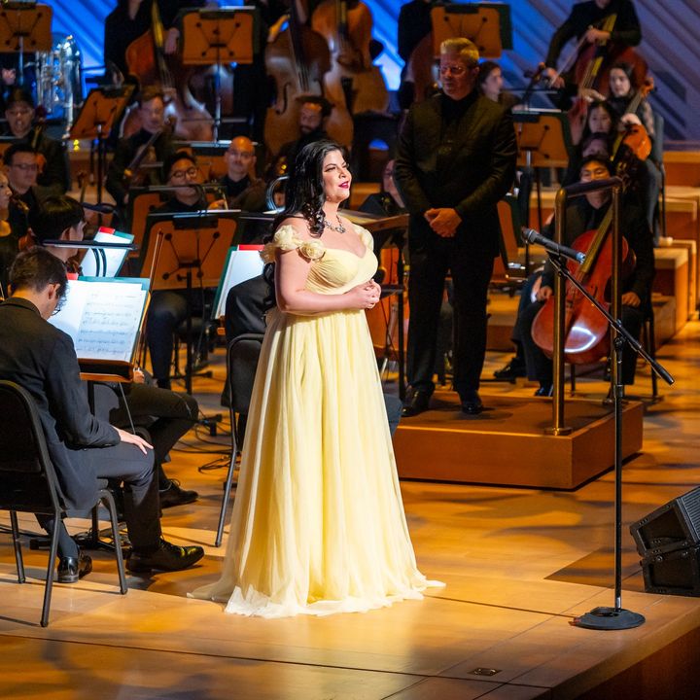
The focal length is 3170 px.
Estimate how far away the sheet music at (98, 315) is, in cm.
977.3
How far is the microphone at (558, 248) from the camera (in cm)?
880.5
